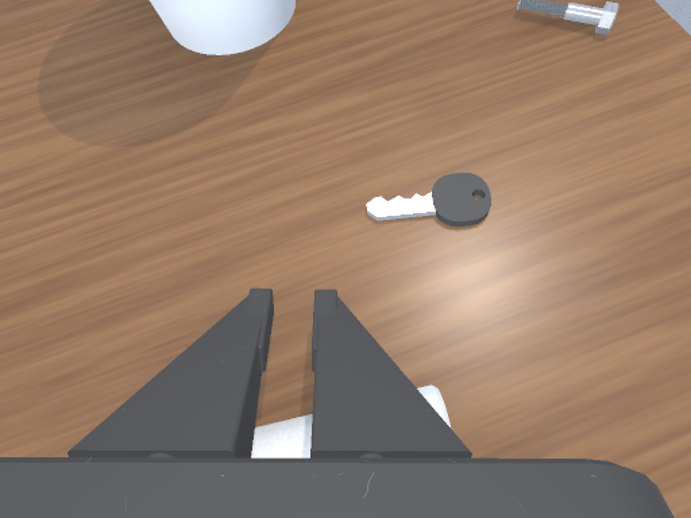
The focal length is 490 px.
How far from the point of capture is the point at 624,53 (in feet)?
0.595

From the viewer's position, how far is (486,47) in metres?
0.188

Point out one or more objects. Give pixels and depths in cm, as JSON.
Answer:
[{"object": "key", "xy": [440, 201], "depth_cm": 15.6}, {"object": "bolt", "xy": [575, 12], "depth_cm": 18.4}]

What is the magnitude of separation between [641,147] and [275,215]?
0.408 ft

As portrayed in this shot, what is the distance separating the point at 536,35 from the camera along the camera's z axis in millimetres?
189

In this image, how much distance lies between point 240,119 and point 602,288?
0.136 meters

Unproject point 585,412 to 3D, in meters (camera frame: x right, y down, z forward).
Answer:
(0.063, 0.040, 0.129)

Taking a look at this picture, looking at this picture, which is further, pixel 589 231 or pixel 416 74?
pixel 416 74

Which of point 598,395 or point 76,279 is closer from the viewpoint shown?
point 598,395

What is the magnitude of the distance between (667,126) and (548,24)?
61 millimetres

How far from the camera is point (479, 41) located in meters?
0.190

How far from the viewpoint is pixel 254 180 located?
0.558 ft

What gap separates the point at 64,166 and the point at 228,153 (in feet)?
0.203

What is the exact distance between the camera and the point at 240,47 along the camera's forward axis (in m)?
0.196

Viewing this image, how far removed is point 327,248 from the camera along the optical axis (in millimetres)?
156

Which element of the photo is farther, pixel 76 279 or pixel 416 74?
pixel 416 74

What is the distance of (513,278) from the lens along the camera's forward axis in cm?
14.6

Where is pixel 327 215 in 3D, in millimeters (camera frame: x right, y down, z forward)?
(-6, -15, 162)
